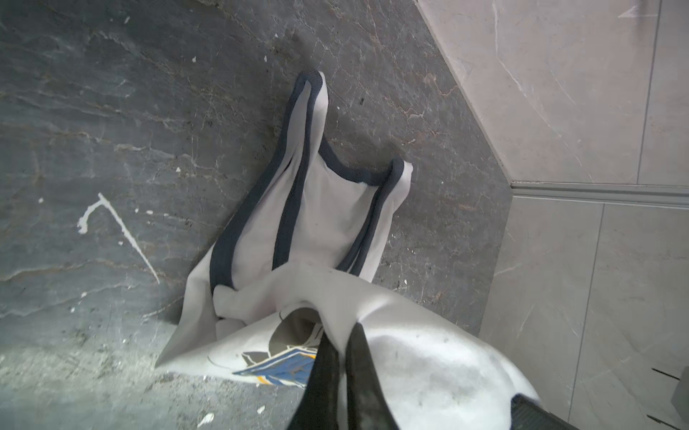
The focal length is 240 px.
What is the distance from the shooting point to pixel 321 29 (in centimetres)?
25.2

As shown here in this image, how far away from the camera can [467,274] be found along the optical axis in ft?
1.75

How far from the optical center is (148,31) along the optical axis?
166 millimetres

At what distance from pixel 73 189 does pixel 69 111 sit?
0.04m

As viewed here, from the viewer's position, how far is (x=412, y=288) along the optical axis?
15.68 inches

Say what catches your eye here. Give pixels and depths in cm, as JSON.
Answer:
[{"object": "navy-trimmed straps", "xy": [301, 123], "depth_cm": 24.5}]

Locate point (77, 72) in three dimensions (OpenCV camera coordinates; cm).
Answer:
(-16.4, -7.7, 14.8)

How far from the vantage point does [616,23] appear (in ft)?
1.03

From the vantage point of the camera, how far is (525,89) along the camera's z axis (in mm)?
441

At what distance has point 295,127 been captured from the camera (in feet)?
0.79

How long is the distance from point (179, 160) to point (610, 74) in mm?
587

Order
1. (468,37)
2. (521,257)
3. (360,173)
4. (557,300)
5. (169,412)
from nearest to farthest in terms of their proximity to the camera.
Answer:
1. (169,412)
2. (360,173)
3. (468,37)
4. (557,300)
5. (521,257)

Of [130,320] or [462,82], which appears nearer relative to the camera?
[130,320]

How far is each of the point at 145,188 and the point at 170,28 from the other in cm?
10.9

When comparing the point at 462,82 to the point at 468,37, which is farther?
the point at 462,82

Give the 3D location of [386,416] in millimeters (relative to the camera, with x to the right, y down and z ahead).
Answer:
(10, 47, 58)

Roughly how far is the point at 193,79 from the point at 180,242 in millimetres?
119

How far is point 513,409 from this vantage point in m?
0.14
